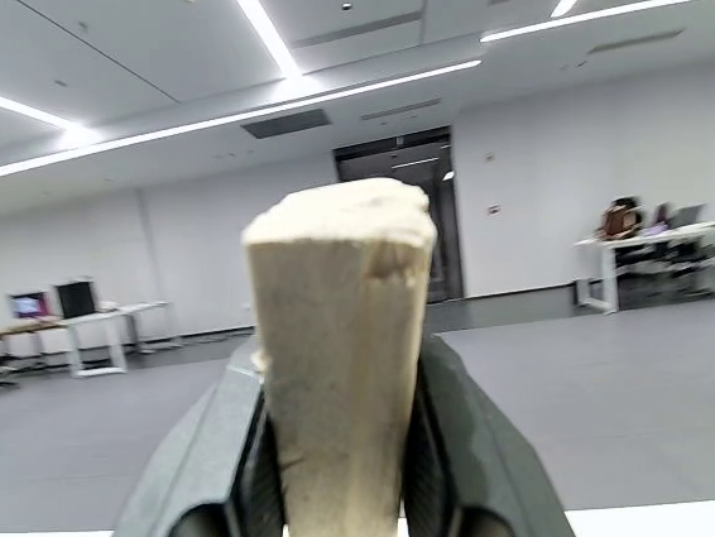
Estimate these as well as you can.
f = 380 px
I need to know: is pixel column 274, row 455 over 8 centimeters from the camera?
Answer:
No.
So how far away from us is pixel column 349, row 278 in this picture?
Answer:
5.6 centimeters.
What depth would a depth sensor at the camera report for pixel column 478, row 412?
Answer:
6.0 centimeters.
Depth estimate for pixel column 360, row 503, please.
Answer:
6.8 centimeters.
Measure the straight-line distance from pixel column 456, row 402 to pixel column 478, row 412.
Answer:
0.4 centimeters.
